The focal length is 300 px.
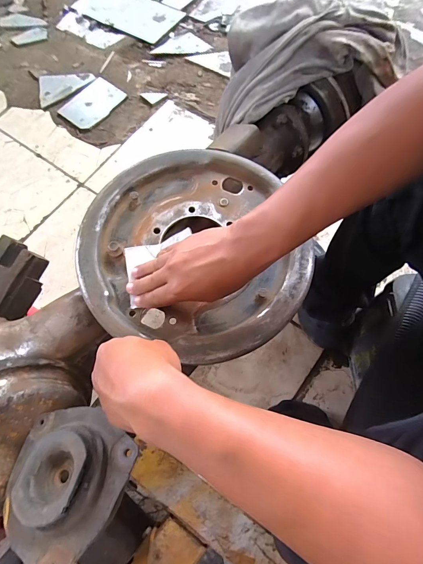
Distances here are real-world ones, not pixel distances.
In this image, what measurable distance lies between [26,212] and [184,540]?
0.884 m

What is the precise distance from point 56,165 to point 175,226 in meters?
0.702

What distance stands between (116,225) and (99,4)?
1221mm

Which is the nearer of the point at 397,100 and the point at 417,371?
the point at 397,100

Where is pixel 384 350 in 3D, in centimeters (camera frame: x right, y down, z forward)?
(29.5, 12.2, 51.7)

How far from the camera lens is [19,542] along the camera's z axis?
244 millimetres

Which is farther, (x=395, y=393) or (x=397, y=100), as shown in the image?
(x=395, y=393)

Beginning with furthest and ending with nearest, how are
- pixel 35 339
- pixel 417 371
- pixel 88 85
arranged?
pixel 88 85 → pixel 417 371 → pixel 35 339

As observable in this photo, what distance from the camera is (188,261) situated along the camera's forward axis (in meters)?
0.312

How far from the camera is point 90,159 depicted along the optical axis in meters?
0.935

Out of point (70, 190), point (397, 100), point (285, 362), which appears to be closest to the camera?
point (397, 100)

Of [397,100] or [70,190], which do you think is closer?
[397,100]

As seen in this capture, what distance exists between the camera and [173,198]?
0.442 meters

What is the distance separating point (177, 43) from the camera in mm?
1116

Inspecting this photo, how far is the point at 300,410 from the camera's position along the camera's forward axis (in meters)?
0.536

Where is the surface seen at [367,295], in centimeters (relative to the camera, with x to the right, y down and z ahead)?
(29.6, 3.4, 59.0)

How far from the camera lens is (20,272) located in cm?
54.3

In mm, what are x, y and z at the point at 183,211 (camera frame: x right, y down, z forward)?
(-40, -92, 433)

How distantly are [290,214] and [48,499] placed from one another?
1.146ft

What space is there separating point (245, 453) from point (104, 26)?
1.459 meters

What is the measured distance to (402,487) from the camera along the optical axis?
16.1 centimetres

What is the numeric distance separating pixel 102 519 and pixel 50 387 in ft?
0.525

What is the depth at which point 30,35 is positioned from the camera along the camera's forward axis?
1.151 m
